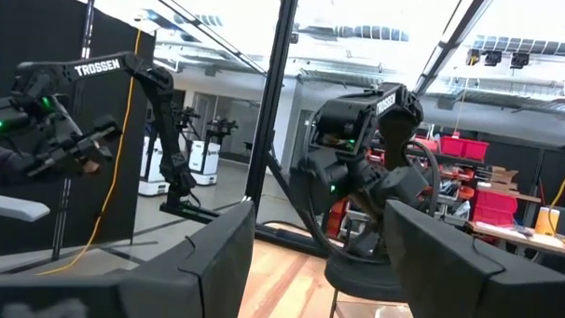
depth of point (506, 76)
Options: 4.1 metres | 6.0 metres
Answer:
4.1 metres
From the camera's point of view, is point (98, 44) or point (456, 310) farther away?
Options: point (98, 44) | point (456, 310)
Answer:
point (98, 44)
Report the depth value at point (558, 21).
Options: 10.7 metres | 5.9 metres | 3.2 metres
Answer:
3.2 metres
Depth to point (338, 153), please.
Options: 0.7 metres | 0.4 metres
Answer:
0.4 metres
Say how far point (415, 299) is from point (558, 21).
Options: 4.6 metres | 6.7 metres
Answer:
4.6 metres
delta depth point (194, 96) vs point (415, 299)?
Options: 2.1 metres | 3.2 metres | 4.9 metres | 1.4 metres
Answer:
4.9 metres
